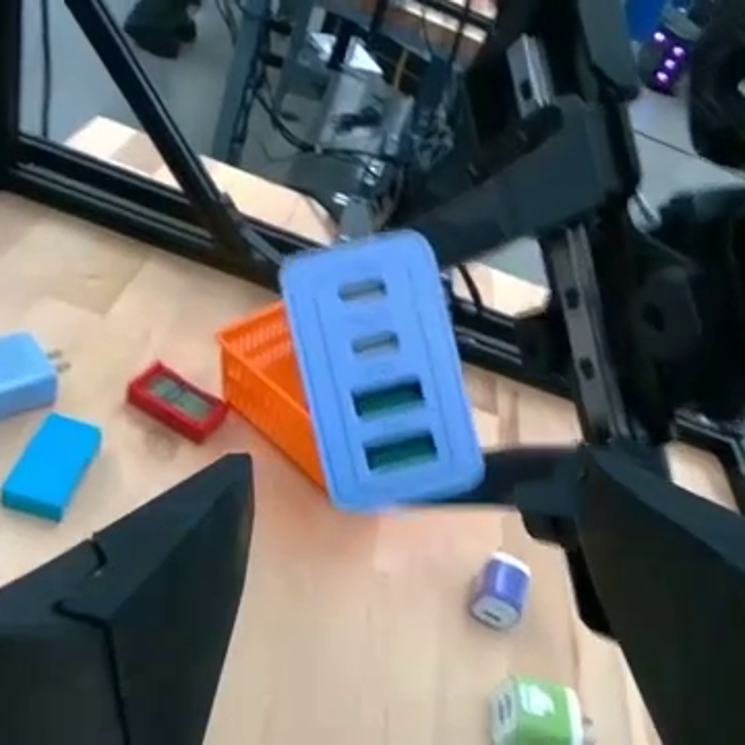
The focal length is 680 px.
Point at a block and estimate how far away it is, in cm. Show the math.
Pixel: (61, 452)
Endpoints: (26, 512), (77, 420)
Size in pixels = √((77 - 26)² + (512 - 420)²) = 105 px
Real size ≈ 6.2 cm
Distance = focal length × real size / size in pixels = 680 × 6.2 / 105 = 40.2 cm
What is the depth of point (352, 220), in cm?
69.2
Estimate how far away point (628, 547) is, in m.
0.09
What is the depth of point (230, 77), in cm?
176.1
